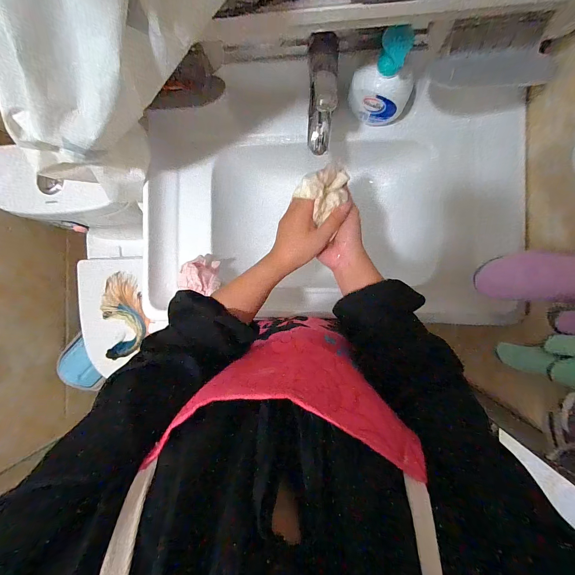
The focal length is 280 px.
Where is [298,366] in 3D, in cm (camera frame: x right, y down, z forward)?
(1.0, 7.4, 26.3)

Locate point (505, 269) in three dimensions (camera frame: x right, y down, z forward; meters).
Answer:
(0.300, -0.025, 0.388)

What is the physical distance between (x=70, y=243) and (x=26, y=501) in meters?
1.275

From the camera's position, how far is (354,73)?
47.9 cm

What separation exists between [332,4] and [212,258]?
425 millimetres

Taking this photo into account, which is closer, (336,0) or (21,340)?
(336,0)

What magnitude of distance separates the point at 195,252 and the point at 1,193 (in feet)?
1.752

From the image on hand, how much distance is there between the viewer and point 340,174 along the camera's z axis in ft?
1.329

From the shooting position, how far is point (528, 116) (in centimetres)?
48.4

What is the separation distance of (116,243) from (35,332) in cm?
49.5

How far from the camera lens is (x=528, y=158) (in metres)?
0.488

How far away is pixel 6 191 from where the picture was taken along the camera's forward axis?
2.253 ft

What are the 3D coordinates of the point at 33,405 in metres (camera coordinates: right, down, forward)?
(-0.963, 0.450, 1.074)

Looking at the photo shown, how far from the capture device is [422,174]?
1.887ft

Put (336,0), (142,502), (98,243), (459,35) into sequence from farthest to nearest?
1. (98,243)
2. (459,35)
3. (336,0)
4. (142,502)

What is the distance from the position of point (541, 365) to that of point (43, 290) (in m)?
1.457

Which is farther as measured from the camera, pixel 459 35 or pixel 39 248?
pixel 39 248

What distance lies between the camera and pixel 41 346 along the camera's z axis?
1088 mm

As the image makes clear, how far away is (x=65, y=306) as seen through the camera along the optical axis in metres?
1.176

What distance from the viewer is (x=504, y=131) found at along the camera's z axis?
49.6cm

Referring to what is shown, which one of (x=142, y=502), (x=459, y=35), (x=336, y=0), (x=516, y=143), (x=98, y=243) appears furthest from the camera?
(x=98, y=243)

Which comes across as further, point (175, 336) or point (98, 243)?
point (98, 243)

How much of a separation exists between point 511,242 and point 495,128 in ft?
0.671
